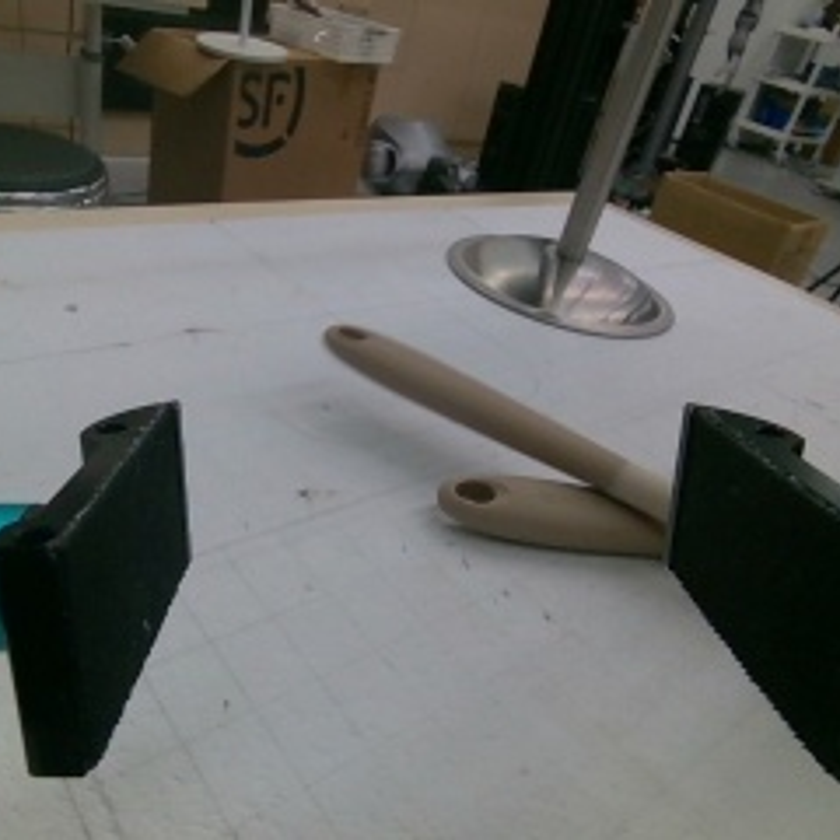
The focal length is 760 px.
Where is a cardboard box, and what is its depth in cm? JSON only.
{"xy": [257, 124], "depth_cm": 176.2}
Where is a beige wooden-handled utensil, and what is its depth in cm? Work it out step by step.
Pixel: (551, 516)
Opposite edges: (547, 547), (556, 481)
Size in pixels = √((556 − 547)² + (547 − 481)²) = 67 px
Real size ≈ 2.3 cm
Depth = focal length × real size ÷ size in pixels = 760 × 2.3 ÷ 67 = 26.1 cm
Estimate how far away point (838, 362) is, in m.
0.477
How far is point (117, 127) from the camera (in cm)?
238.4
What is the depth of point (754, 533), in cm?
8.7
